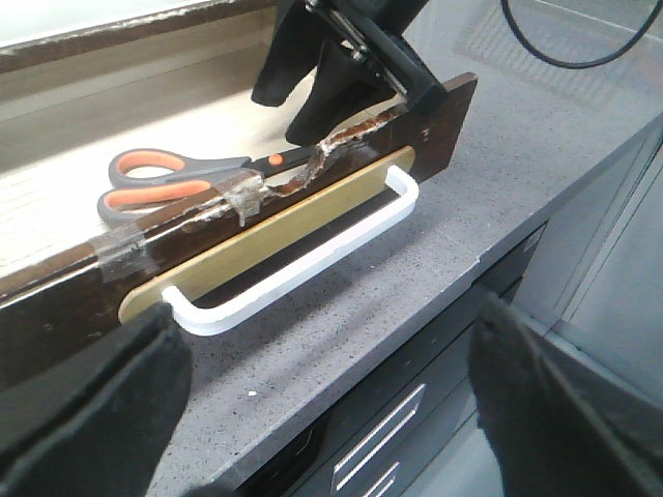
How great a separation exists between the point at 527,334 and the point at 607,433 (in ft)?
0.07

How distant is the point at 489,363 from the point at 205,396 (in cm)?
30.0

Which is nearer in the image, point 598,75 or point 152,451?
point 152,451

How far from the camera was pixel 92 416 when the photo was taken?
2.98 inches

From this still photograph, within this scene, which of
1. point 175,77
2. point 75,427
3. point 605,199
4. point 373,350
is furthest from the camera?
point 605,199

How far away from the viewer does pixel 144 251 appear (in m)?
0.22

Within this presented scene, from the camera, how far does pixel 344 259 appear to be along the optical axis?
0.46m

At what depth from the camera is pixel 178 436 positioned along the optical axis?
1.114 ft

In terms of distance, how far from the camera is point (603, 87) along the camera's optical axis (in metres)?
0.70

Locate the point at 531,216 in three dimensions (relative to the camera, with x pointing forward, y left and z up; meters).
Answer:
(0.509, -0.199, 0.009)

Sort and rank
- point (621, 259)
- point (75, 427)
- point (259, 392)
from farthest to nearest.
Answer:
point (621, 259), point (259, 392), point (75, 427)

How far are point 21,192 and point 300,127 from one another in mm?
181

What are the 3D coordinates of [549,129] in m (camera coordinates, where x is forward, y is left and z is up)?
(0.617, -0.262, 0.115)

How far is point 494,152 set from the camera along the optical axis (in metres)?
0.58

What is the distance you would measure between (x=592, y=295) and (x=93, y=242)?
120.6 centimetres

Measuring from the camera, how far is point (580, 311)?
1.23 meters

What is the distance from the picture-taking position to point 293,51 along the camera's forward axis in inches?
12.59

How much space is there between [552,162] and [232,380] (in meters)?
0.42

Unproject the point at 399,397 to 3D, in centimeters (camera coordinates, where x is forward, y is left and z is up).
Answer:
(57.3, -7.5, -19.3)

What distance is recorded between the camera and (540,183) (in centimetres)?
54.2

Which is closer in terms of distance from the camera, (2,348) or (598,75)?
(2,348)

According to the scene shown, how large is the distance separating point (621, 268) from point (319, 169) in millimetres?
1034

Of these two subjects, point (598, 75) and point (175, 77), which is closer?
point (175, 77)
